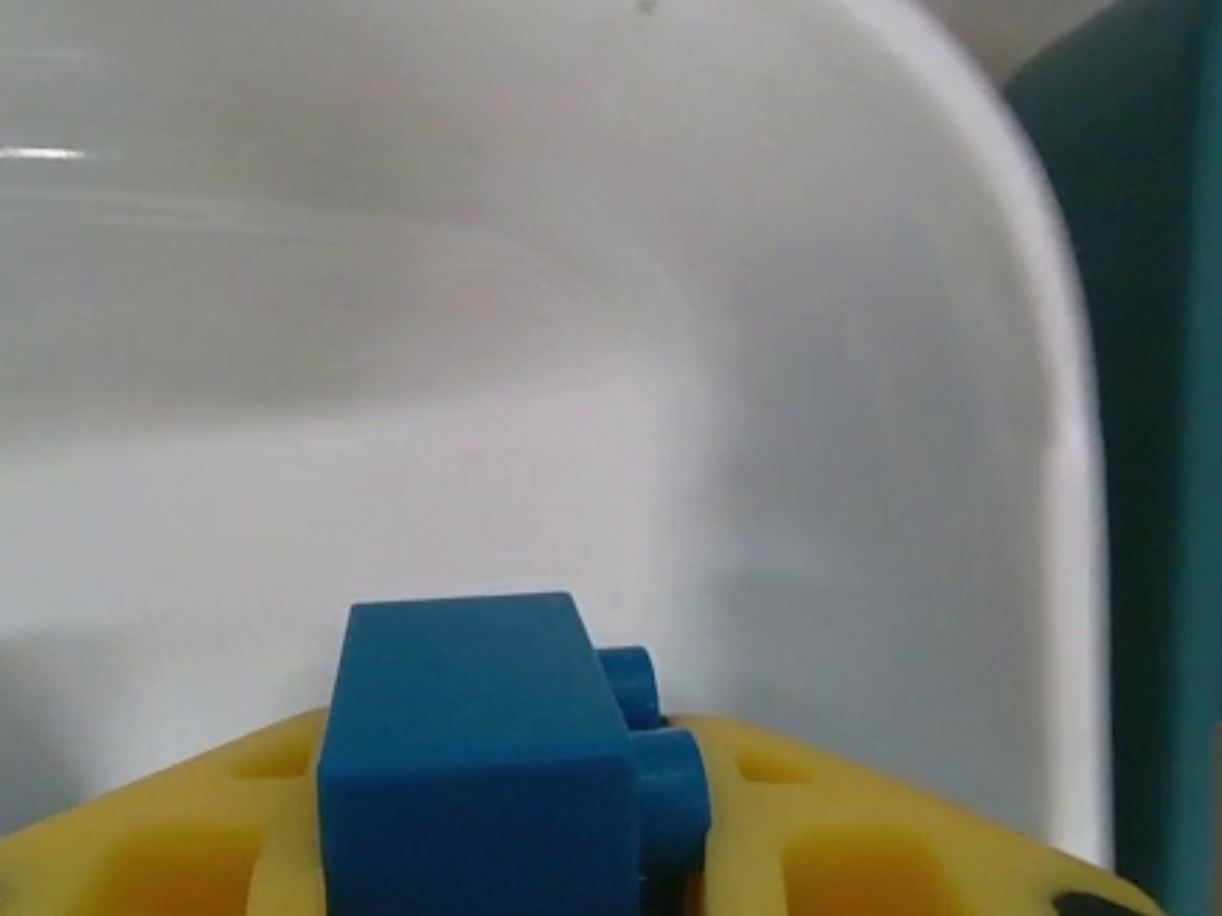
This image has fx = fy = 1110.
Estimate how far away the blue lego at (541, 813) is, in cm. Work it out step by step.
True span ≈ 2.5 cm
Edge pixels: (321, 813), (709, 813)
Apparent span = 709 − 321 = 388 px
Distance = focal length × true span / apparent span = 1110 × 2.5 / 388 = 7.2 cm
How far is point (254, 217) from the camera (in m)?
0.146
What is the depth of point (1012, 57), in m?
0.181
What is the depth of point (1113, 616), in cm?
11.5
